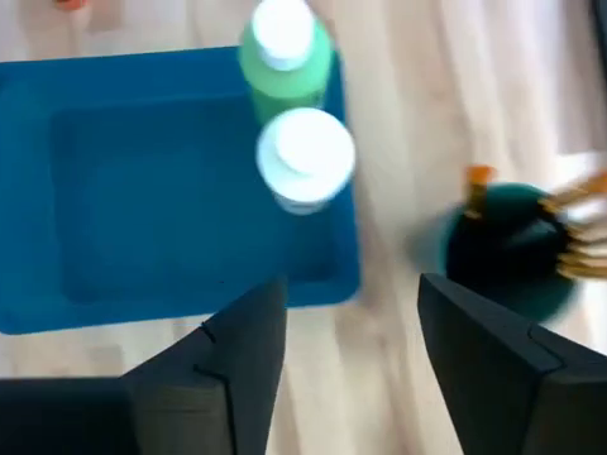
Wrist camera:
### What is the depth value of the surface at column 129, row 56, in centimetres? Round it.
29 centimetres

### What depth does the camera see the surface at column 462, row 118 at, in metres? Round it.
0.35 metres

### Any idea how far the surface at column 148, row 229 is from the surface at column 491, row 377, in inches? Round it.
13 inches

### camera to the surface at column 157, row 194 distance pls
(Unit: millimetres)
351 millimetres

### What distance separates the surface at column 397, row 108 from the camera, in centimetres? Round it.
35 centimetres

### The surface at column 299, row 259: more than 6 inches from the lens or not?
yep

